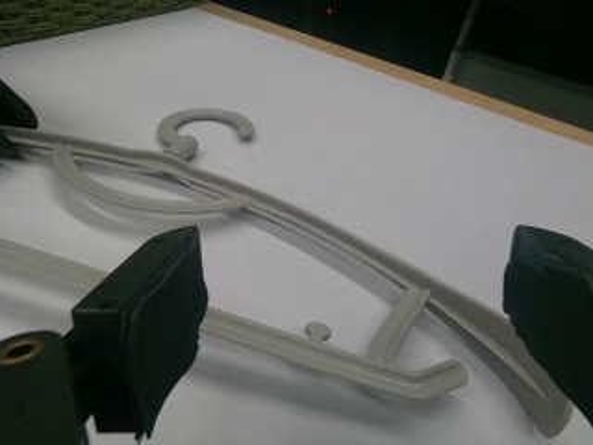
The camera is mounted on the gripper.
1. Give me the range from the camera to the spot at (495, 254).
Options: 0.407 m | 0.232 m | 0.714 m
0.232 m
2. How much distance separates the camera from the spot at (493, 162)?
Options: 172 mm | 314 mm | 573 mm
314 mm
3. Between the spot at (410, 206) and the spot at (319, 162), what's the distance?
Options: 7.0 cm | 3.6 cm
7.0 cm
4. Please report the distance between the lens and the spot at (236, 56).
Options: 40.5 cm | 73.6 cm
40.5 cm
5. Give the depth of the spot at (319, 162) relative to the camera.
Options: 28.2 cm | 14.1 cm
28.2 cm
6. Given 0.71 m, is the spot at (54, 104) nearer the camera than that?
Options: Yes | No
Yes
